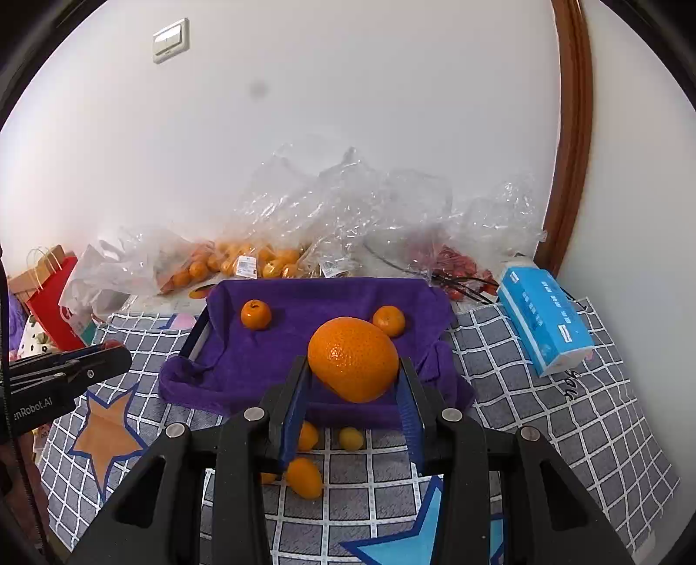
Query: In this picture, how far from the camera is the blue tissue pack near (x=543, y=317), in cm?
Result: about 27.2 cm
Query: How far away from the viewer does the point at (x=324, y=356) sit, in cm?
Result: about 10.6 cm
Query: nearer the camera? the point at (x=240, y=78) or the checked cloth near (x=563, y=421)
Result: the checked cloth near (x=563, y=421)
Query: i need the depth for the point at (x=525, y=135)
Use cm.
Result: about 37.9 cm
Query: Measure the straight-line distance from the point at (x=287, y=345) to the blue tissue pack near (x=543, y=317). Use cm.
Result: about 33.1 cm
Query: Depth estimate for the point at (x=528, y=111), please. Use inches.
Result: about 13.6 in
